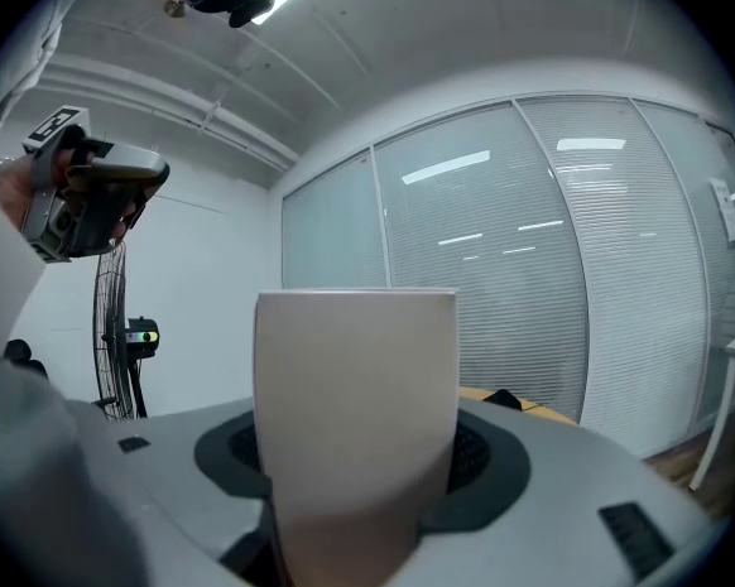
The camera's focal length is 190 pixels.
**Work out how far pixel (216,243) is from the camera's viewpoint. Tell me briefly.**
Somewhere near 143.3 centimetres.

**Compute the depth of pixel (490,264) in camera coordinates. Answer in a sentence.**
The depth is 93.4 centimetres.

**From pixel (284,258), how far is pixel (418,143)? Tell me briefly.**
Best guess: 153.7 centimetres.

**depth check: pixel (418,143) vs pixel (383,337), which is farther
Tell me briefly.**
Pixel (418,143), by depth.

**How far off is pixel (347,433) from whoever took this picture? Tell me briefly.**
Somewhere near 6.7 centimetres.

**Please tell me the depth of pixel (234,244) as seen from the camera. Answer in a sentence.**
The camera is 159.0 centimetres from pixel (234,244).

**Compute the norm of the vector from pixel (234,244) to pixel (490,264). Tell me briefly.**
~209.7 centimetres

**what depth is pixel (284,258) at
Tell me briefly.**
178.2 centimetres from the camera.

